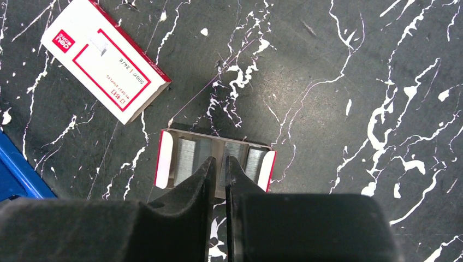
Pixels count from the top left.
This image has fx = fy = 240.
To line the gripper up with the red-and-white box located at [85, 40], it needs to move 3.0 inches to the left.
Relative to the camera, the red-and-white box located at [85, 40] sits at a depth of 5.4 inches.
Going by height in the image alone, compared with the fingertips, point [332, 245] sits lower.
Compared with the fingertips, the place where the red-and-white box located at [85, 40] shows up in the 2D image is higher.
